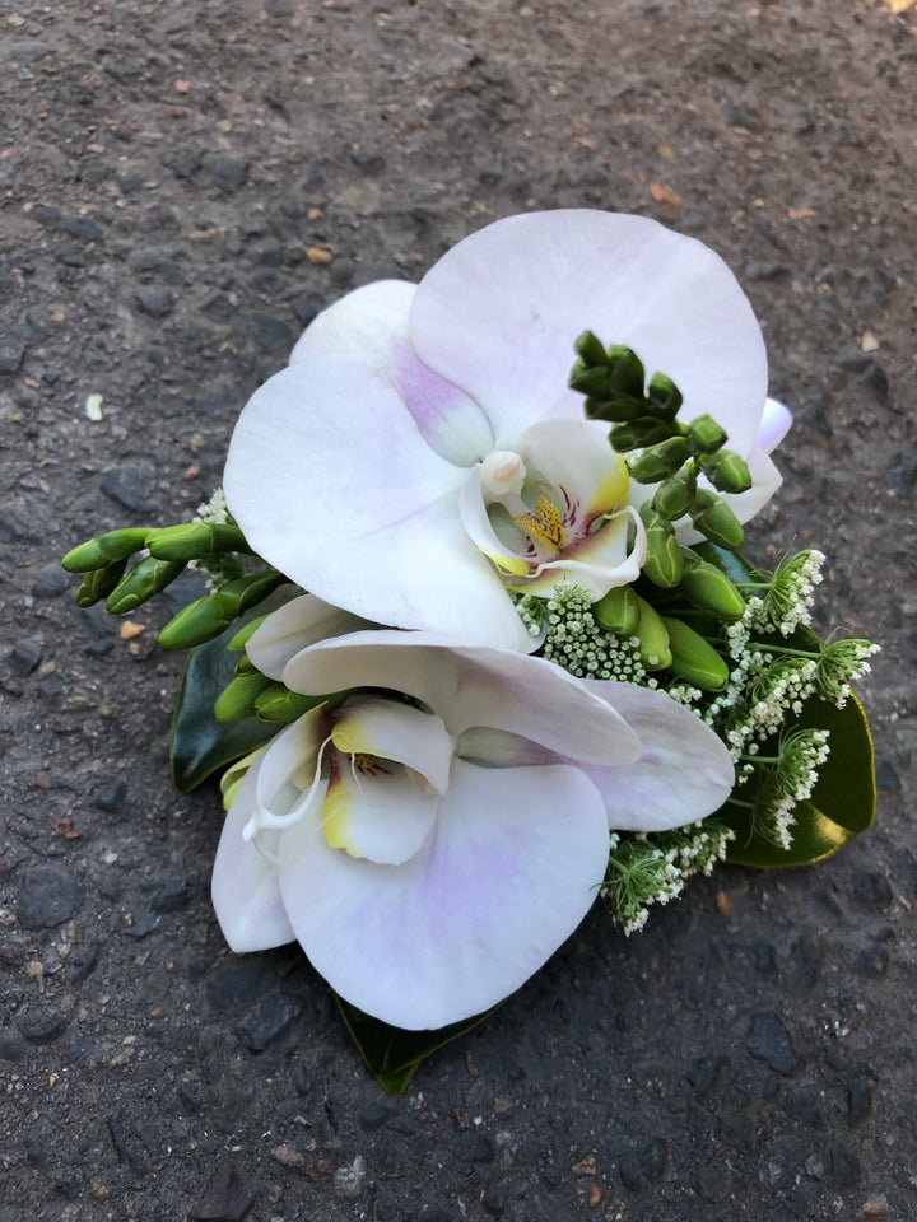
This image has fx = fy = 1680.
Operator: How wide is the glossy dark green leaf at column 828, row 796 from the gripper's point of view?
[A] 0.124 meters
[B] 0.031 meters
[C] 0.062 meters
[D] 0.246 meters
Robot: B
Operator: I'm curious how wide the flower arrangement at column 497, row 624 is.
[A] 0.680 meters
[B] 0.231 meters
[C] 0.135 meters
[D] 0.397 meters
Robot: C
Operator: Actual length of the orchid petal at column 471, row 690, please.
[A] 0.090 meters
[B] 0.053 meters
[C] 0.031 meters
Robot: B
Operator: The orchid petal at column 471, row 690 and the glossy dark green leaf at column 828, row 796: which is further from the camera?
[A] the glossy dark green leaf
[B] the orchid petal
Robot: A
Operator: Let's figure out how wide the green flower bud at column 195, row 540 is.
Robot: 0.006 meters
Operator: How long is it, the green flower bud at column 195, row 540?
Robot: 0.016 meters
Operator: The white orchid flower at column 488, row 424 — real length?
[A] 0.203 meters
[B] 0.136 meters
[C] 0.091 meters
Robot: C
